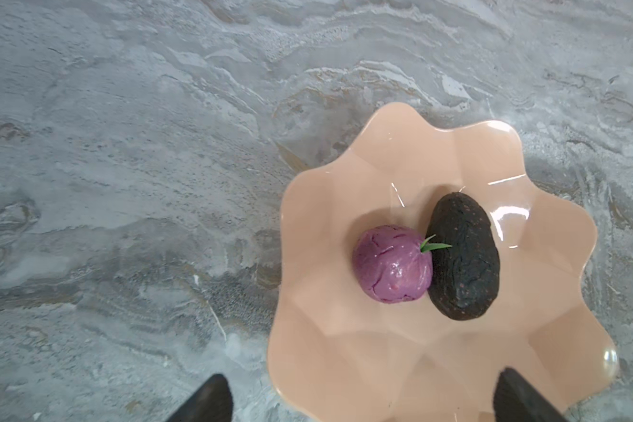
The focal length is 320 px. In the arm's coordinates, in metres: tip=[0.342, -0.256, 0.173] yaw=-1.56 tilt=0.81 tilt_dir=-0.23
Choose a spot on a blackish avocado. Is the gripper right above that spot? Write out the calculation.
Blackish avocado: pixel (463, 258)
Spot straight below the gripper: (314, 353)
Gap right in the picture ≈ 0.103 m
Gap up in the picture ≈ 0.057 m
Picture right, in the arm's axes = (cos(yaw), sin(yaw)) = (cos(-1.56), sin(-1.56)) = (0.011, -1.000)
Picture up, in the arm's axes = (-sin(yaw), cos(yaw)) = (1.000, 0.011)
Move = gap right × picture right + gap up × picture up = 0.103 × (0.011, -1.000) + 0.057 × (1.000, 0.011) = (0.058, -0.102) m
Goal = tip + move = (0.342, -0.256) + (0.058, -0.102) = (0.400, -0.358) m
Length of the move = √(0.058² + (-0.102)²) = 0.117 m
Lined up (within 0.02 m)? 0.117 ≥ 0.02, so no
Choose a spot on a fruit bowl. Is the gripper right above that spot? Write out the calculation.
Fruit bowl: pixel (349, 346)
Spot straight below the gripper: (314, 353)
Gap right in the picture ≈ 0.027 m
Gap up in the picture ≈ 0.002 m
Picture right, in the arm's axes = (cos(yaw), sin(yaw)) = (cos(-1.56), sin(-1.56)) = (0.011, -1.000)
Picture up, in the arm's axes = (-sin(yaw), cos(yaw)) = (1.000, 0.011)
Move = gap right × picture right + gap up × picture up = 0.027 × (0.011, -1.000) + 0.002 × (1.000, 0.011) = (0.002, -0.027) m
Goal = tip + move = (0.342, -0.256) + (0.002, -0.027) = (0.344, -0.283) m
Length of the move = √(0.002² + (-0.027)²) = 0.027 m
Lined up (within 0.02 m)? 0.027 ≥ 0.02, so no
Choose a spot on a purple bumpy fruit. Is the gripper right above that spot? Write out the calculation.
Purple bumpy fruit: pixel (391, 265)
Spot straight below the gripper: (314, 353)
Gap right in the picture ≈ 0.048 m
Gap up in the picture ≈ 0.050 m
Picture right, in the arm's axes = (cos(yaw), sin(yaw)) = (cos(-1.56), sin(-1.56)) = (0.011, -1.000)
Picture up, in the arm's axes = (-sin(yaw), cos(yaw)) = (1.000, 0.011)
Move = gap right × picture right + gap up × picture up = 0.048 × (0.011, -1.000) + 0.050 × (1.000, 0.011) = (0.051, -0.047) m
Goal = tip + move = (0.342, -0.256) + (0.051, -0.047) = (0.393, -0.303) m
Length of the move = √(0.051² + (-0.047)²) = 0.069 m
Lined up (within 0.02 m)? 0.069 ≥ 0.02, so no
